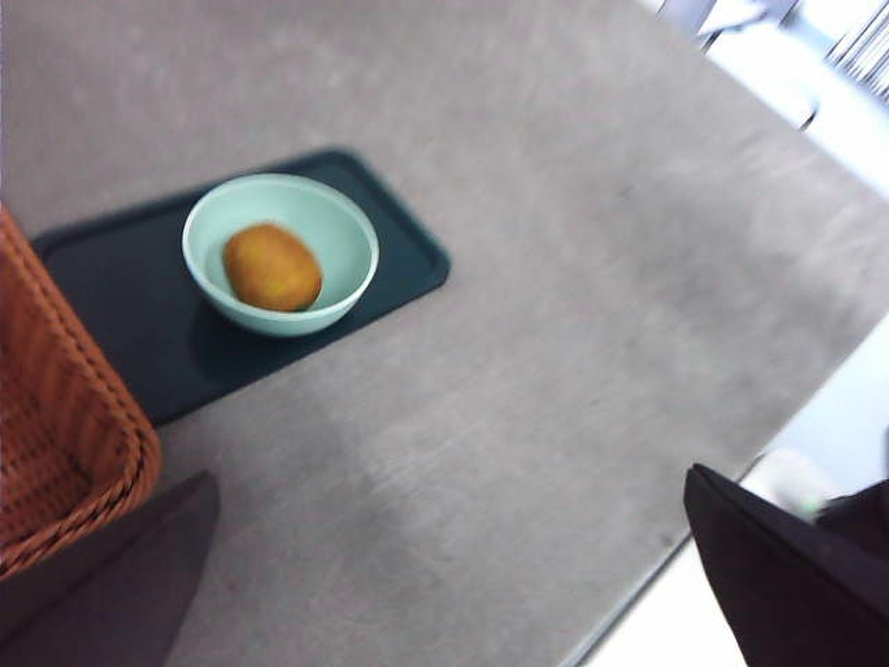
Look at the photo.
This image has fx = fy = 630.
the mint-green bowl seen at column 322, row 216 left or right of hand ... Left
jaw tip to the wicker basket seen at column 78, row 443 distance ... 29.4 centimeters
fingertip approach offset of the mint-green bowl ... 35.4 centimeters
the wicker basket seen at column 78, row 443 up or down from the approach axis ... Down
